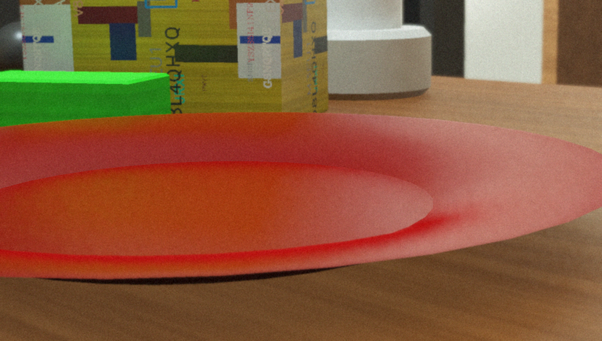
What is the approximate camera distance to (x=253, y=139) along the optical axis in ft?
1.212

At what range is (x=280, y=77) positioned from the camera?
0.447m

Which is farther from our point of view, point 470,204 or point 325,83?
point 325,83

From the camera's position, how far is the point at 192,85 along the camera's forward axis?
46.0 cm

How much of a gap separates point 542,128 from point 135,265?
0.927 feet

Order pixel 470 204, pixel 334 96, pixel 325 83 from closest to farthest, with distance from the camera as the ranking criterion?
pixel 470 204, pixel 325 83, pixel 334 96

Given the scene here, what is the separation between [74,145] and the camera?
35.8 cm

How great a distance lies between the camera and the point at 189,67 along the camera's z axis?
0.458 metres

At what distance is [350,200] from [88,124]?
0.129 m

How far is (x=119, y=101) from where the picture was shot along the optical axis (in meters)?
0.406

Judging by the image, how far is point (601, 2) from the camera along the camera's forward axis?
2028 mm

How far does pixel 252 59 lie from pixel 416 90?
0.137m

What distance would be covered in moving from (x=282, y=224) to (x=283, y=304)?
53 mm

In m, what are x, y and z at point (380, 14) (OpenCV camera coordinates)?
(0.041, -0.080, 0.560)

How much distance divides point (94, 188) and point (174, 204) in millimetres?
36

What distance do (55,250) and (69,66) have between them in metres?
0.244

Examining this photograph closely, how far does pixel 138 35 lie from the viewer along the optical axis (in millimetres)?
463

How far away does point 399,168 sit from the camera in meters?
0.329

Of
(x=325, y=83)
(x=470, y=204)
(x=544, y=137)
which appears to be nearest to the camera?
(x=470, y=204)

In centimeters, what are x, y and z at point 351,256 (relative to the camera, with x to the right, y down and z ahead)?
(0.9, 1.6, 19.7)

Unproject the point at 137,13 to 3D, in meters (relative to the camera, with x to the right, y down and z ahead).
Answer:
(-0.069, -0.067, 0.461)

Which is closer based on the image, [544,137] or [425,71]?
[544,137]
